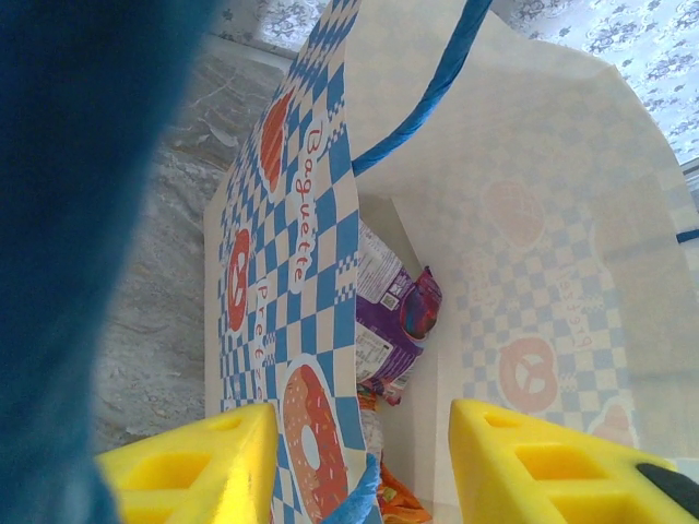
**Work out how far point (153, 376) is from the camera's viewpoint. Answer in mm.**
327 millimetres

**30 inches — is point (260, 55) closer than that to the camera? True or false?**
true

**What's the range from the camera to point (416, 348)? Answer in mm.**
346 millimetres

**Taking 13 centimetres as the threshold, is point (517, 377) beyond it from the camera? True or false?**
true

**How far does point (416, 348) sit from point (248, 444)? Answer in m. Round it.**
0.28 metres

